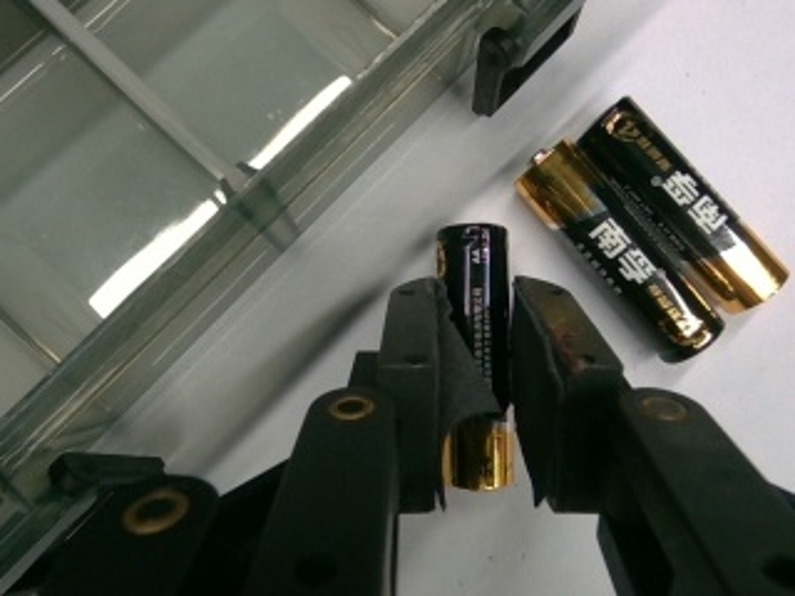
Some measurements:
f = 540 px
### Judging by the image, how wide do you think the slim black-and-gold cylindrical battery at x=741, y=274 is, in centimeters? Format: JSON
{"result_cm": 1.2}

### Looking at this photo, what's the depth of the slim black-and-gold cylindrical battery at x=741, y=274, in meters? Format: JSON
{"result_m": 0.105}

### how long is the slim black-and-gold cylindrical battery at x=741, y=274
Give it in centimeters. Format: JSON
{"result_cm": 4.8}

